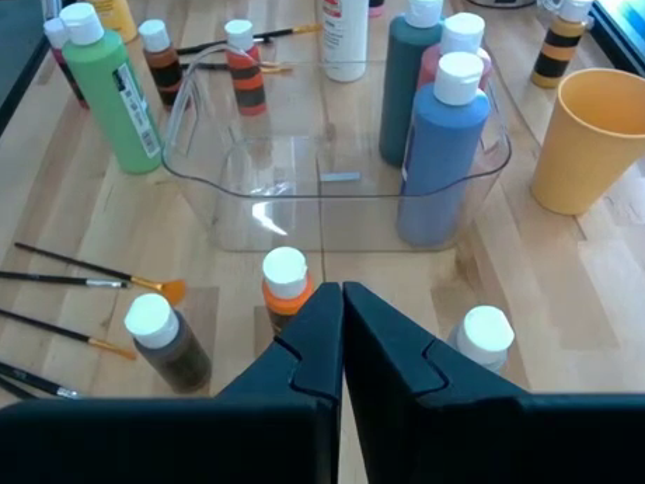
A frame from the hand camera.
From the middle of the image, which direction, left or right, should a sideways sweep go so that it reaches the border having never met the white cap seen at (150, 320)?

Right.

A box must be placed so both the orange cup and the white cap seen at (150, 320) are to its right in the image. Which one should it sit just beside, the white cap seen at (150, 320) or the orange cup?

The white cap.

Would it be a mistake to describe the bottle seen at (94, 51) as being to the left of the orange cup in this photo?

No.

